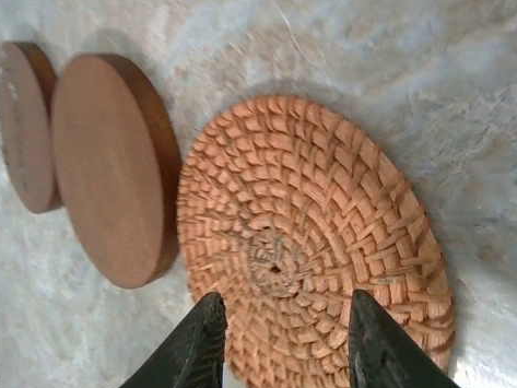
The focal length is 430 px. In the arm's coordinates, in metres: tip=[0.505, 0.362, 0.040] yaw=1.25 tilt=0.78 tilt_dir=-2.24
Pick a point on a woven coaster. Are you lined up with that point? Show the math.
Woven coaster: at (295, 223)
Spot straight below the gripper: (352, 272)
Offset right in the image: about -0.021 m
Offset up in the image: about 0.009 m
Image right, in the arm's axes = (cos(yaw), sin(yaw)) = (cos(1.25), sin(1.25)) = (0.315, 0.949)
Image up, in the arm's axes = (-sin(yaw), cos(yaw)) = (-0.949, 0.315)
Move = offset right * image right + offset up * image up = -0.021 * (0.315, 0.949) + 0.009 * (-0.949, 0.315) = (-0.015, -0.017) m
New position = tip + move = (0.505, 0.362) + (-0.015, -0.017) = (0.490, 0.345) m
Distance to move = sqrt((-0.015)^2 + (-0.017)^2) = 0.023 m
Lined up (within 0.02 m)? 0.023 >= 0.02, so no
